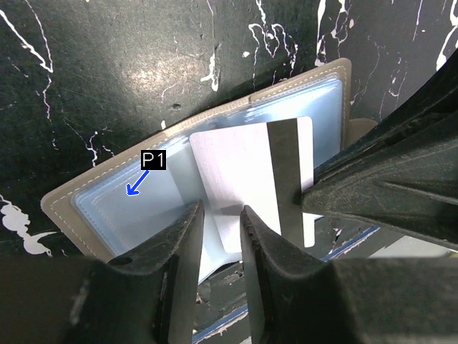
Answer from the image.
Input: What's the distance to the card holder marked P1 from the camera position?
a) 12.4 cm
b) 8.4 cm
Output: a)
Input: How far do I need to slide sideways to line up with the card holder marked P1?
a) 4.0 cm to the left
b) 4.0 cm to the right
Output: a)
